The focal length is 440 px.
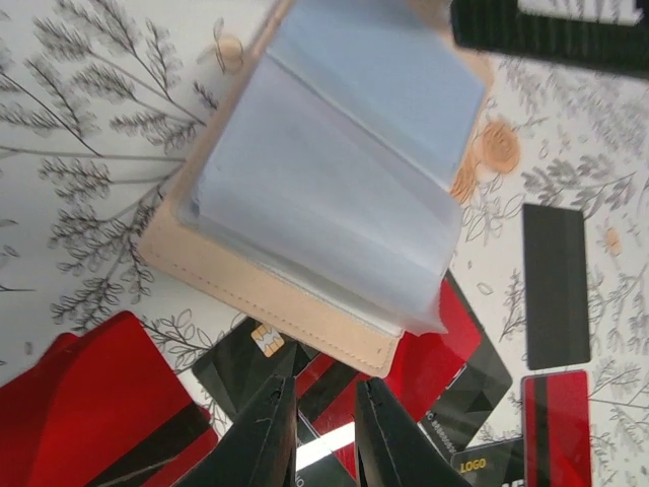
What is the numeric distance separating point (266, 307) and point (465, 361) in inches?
3.98

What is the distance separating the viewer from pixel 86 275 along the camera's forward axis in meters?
0.130

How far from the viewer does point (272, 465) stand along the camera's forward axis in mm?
70

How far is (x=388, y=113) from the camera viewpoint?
18.7 cm

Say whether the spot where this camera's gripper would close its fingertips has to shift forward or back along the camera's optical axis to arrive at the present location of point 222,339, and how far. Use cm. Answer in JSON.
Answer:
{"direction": "forward", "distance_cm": 5.3}

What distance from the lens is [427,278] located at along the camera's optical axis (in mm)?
163

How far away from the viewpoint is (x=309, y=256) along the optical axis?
14.5cm

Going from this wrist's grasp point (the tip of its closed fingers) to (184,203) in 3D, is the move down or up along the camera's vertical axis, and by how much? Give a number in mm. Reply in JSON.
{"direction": "up", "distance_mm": 47}

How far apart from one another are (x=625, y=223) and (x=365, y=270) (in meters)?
0.212

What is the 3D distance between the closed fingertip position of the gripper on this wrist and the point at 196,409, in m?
0.065

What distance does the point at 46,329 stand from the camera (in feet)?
0.407

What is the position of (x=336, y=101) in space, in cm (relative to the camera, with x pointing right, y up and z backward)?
(0.5, 5.5, -17.2)

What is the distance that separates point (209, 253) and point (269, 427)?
0.087m

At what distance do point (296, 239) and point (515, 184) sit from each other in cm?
13.9

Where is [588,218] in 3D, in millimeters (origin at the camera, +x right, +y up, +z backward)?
(153, 14, -255)

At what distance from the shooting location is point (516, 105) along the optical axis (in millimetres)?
231

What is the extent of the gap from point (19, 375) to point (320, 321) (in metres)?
0.094

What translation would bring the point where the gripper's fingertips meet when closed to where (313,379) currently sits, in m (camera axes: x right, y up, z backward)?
(-0.005, -0.016, -0.067)

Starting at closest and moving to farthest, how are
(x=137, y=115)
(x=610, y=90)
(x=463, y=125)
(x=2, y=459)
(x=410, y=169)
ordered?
(x=2, y=459) → (x=137, y=115) → (x=410, y=169) → (x=463, y=125) → (x=610, y=90)

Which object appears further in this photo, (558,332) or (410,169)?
(558,332)

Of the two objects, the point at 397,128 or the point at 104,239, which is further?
the point at 397,128

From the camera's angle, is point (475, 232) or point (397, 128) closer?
point (397, 128)

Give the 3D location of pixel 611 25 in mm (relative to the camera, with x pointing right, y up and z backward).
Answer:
(68, 52, -104)

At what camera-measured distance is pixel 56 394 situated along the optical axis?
0.123 m

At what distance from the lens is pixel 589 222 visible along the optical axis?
0.837 feet

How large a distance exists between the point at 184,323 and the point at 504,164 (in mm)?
172

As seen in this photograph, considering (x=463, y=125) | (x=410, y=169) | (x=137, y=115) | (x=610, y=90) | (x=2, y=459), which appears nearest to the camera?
(x=2, y=459)
